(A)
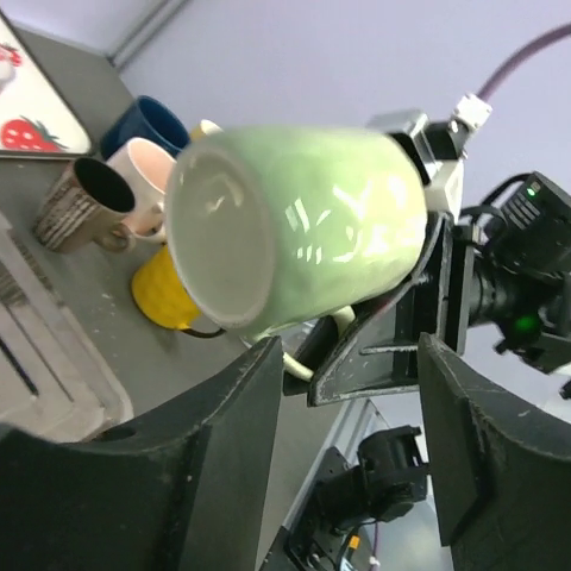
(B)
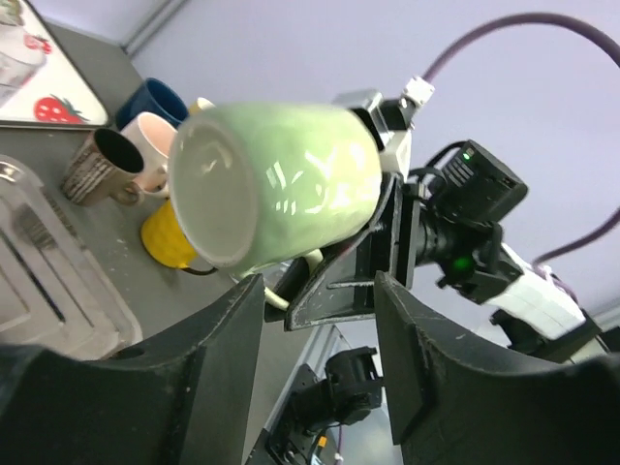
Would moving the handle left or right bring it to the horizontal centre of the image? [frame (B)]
right
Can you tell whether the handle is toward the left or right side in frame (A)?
left
